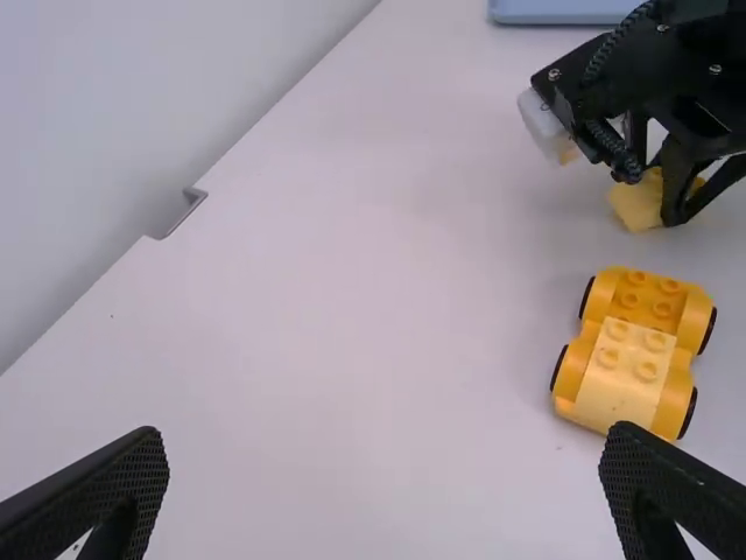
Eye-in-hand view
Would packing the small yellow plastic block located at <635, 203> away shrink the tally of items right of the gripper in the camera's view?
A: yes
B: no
A
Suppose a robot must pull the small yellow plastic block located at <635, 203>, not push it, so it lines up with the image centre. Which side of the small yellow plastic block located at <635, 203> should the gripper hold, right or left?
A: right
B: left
B
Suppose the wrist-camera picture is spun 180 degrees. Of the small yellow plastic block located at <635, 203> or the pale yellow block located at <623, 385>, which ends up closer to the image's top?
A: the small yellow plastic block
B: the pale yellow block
B
